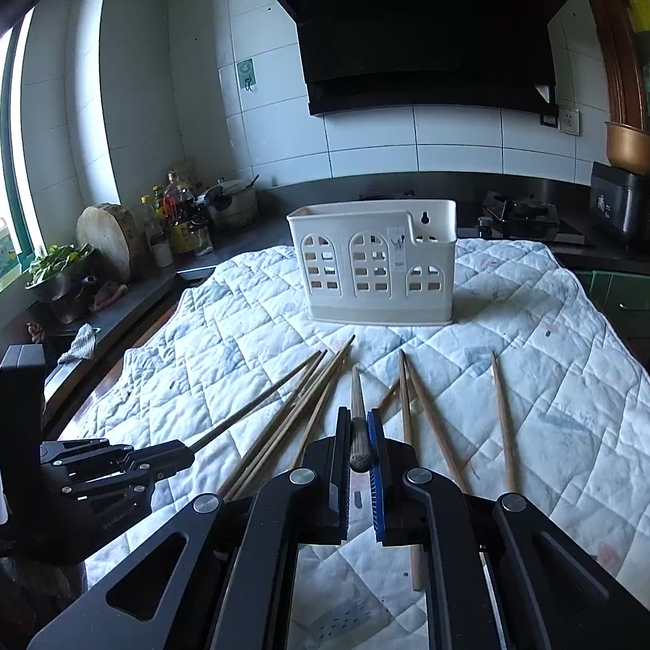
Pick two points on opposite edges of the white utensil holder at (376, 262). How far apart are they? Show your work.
Actual size ≈ 15.7 cm
Opposite edges: (371, 201), (371, 324)
Size in the image = 324 − 201 = 123 px
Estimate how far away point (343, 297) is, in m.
0.381
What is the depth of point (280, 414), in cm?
28.0
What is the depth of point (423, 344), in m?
0.349
